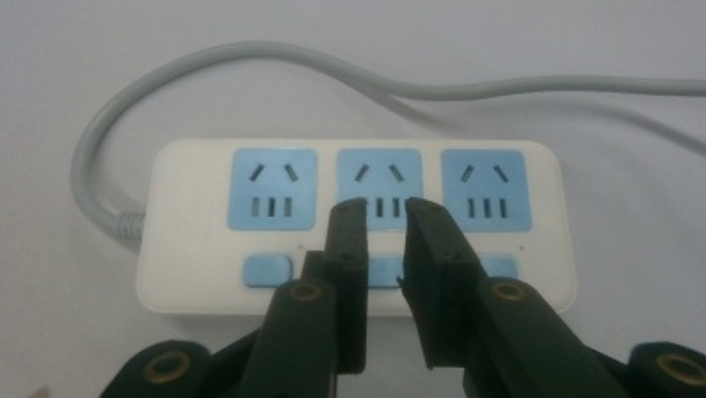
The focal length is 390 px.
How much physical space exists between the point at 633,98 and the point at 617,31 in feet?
0.136

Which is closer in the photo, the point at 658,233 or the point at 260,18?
the point at 658,233

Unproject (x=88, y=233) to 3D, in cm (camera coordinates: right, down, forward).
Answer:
(-12.3, 1.6, 17.7)

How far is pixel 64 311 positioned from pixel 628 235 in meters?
0.256

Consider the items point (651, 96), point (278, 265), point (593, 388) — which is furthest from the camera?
point (651, 96)

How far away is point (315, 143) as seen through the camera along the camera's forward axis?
15.9 centimetres

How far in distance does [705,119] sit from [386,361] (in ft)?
0.652

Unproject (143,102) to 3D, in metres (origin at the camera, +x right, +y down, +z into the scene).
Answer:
(-0.107, -0.049, 0.197)

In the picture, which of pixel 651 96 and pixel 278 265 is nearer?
pixel 278 265

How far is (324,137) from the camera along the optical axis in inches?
7.52

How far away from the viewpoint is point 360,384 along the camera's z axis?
0.522 ft

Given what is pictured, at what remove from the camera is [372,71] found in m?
0.197

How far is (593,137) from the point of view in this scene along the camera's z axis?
19.2cm

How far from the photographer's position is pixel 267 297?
0.463 ft

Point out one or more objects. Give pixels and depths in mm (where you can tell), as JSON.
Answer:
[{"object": "strip", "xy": [272, 192], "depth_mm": 152}, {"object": "cord", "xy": [244, 52]}]

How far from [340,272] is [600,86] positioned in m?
0.173

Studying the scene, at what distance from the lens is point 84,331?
165mm

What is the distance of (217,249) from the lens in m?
0.146
